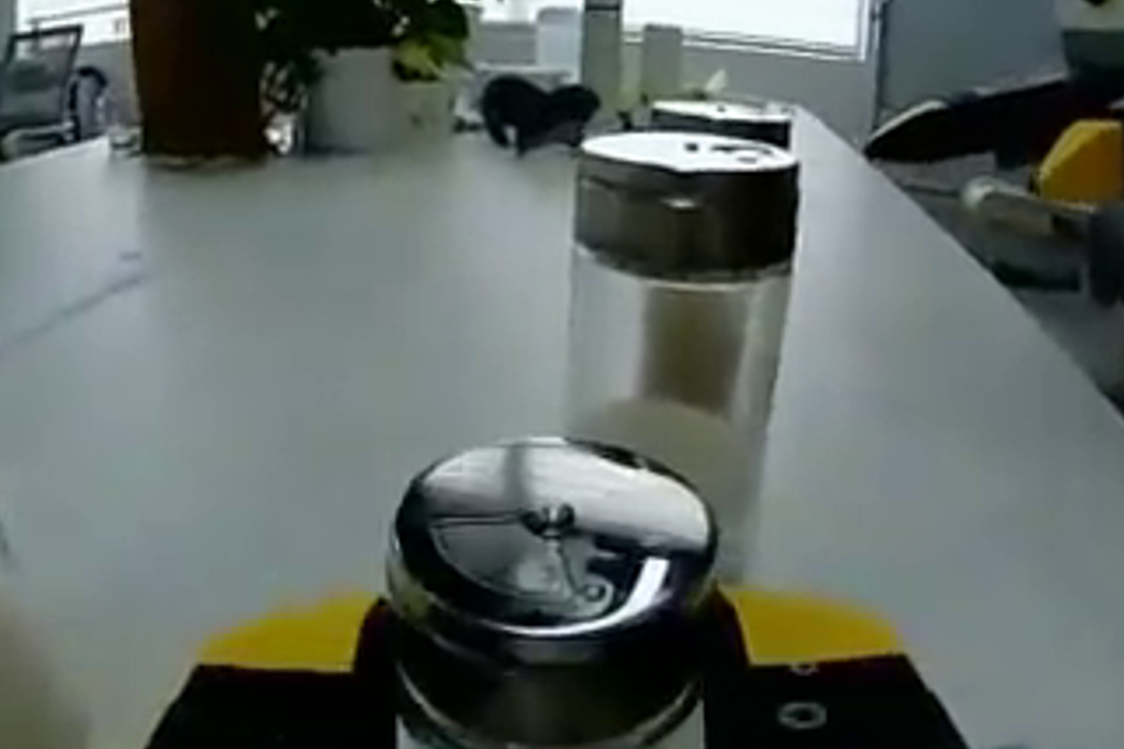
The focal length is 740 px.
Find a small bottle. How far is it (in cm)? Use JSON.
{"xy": [684, 229], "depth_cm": 15.1}
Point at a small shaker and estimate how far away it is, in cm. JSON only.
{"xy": [551, 561], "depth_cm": 8.1}
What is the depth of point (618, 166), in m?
0.15
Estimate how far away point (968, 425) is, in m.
0.28
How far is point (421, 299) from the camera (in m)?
0.41
